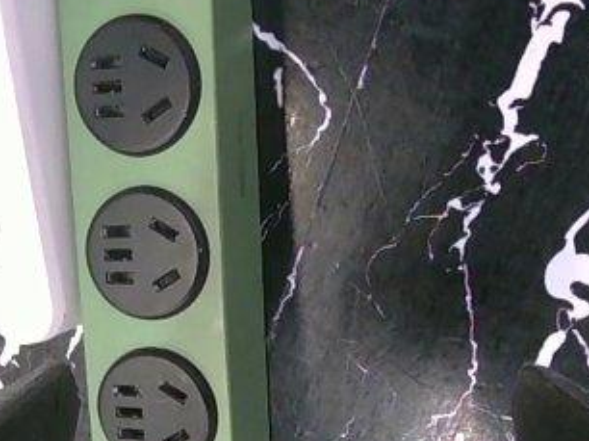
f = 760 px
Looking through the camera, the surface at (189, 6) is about 19.8 cm away.
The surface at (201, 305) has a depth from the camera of 20.4 cm.
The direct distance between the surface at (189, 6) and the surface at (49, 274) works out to 8.2 cm.
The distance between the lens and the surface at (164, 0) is 20.0 cm.
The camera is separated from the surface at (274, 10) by 22.2 cm.
